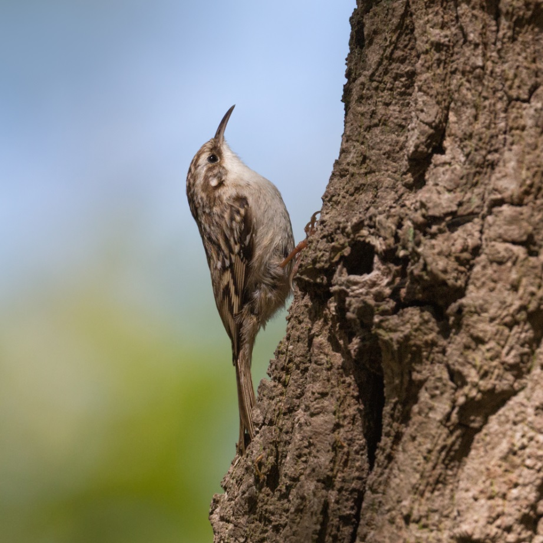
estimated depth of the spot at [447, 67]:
179 mm.
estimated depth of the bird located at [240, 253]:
304 mm.
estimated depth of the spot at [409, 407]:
175 mm.
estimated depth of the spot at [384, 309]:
175 mm.
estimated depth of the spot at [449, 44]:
180 mm.
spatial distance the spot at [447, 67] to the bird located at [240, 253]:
138 mm.
